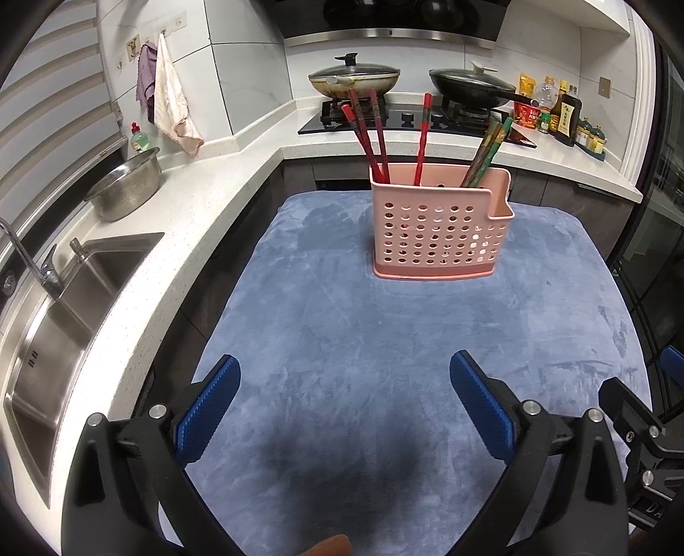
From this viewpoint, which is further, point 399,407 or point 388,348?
point 388,348

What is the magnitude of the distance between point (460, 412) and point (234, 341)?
290mm

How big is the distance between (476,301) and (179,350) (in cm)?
44.8

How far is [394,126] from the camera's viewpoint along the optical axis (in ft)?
2.198

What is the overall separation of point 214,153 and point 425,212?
2.257 feet

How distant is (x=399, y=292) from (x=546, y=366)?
0.229 metres

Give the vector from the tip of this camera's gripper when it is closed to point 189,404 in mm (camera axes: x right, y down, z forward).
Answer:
(-49, 6, -64)

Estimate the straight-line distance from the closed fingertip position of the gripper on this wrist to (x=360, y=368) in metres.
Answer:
0.169

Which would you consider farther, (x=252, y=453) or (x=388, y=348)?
(x=388, y=348)

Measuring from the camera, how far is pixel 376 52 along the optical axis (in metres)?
0.808

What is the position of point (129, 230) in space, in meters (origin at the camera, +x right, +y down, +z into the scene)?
(-0.500, -0.110, 0.459)

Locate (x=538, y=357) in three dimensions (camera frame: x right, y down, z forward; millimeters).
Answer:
(248, 101, 253)

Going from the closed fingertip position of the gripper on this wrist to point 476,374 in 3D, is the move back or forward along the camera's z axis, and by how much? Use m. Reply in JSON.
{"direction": "back", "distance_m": 0.046}

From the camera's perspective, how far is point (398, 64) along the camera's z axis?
32.92 inches

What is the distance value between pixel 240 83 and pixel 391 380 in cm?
86.6

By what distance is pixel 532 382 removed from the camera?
235 millimetres

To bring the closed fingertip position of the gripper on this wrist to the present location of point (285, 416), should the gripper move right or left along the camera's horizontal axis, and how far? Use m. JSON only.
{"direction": "left", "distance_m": 0.062}

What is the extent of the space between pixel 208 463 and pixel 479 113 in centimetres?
112.5

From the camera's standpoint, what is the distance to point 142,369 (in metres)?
0.255

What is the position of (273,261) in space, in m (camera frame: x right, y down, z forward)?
(-0.111, -0.026, 0.413)

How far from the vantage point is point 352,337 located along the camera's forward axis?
1.024 ft

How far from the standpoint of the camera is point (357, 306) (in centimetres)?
34.1

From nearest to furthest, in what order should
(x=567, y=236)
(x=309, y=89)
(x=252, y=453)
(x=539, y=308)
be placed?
1. (x=252, y=453)
2. (x=539, y=308)
3. (x=567, y=236)
4. (x=309, y=89)

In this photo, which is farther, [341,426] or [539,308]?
[539,308]

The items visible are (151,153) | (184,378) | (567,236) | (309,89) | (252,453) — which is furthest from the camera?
(309,89)

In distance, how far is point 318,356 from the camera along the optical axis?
0.300m

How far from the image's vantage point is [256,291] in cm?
37.6
